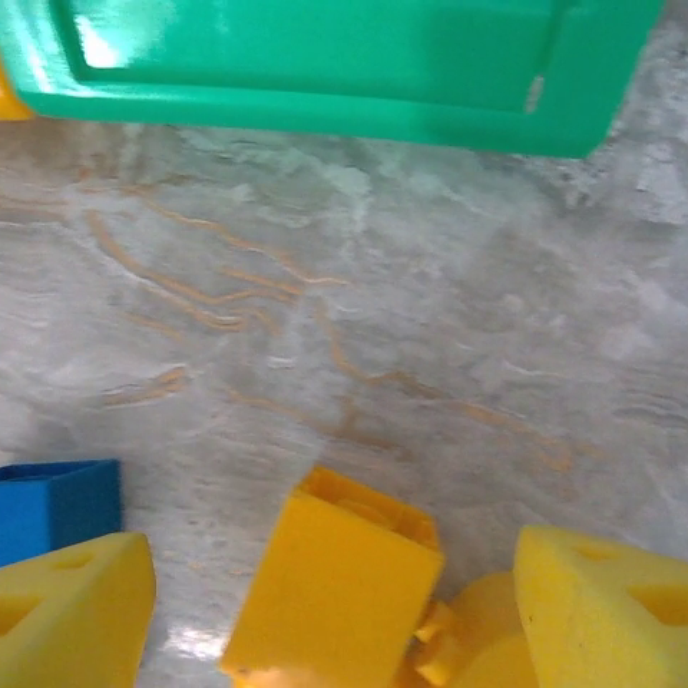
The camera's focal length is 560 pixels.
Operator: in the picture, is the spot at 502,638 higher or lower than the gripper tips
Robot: lower
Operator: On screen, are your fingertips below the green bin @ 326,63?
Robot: yes
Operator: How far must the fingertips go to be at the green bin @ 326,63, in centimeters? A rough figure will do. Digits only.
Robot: 9
